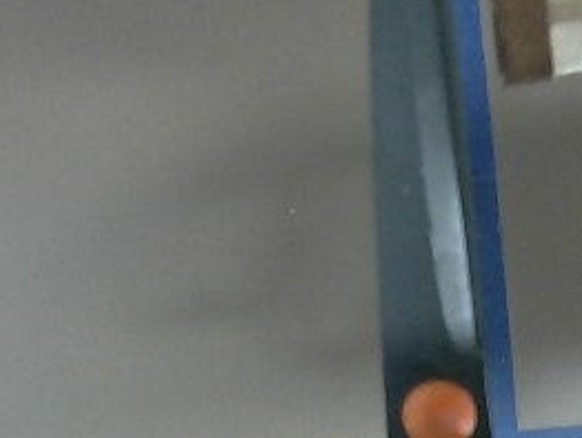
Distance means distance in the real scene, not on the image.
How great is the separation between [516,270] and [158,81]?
0.464 ft

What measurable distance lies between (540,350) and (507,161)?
2.67 inches

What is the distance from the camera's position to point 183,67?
36.7 cm

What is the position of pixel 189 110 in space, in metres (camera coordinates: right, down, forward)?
(-0.035, -0.038, 0.367)

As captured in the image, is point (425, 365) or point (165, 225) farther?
point (165, 225)

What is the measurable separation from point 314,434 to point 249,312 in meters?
0.050

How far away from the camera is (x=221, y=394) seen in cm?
37.0

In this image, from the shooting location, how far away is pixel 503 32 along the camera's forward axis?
0.187 meters

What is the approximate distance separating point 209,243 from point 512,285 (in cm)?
10.8

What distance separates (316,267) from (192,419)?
72 millimetres

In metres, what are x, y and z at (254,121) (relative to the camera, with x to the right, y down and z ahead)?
(-0.013, -0.034, 0.365)

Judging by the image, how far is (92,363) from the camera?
0.375 meters

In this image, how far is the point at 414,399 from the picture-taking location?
0.140m

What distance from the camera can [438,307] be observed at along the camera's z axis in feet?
0.454

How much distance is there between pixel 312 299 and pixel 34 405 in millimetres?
110

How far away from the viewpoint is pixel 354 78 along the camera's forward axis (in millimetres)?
360

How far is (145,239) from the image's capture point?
0.371m

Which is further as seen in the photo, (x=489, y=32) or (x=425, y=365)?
(x=489, y=32)

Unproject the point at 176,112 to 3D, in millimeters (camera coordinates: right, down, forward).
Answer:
(-40, -37, 368)

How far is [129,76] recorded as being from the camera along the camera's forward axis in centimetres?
36.9
